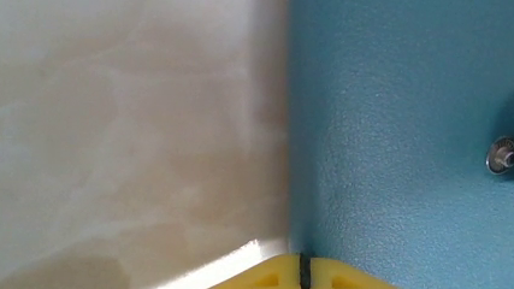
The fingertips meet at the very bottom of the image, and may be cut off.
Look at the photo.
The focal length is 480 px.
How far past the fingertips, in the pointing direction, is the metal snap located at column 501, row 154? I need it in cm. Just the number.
2.4

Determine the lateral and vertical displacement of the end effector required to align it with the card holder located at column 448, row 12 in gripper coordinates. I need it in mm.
right: 28, up: 48

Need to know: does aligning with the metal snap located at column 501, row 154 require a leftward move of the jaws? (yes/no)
no

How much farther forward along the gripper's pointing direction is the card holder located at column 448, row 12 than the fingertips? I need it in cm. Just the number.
2.3

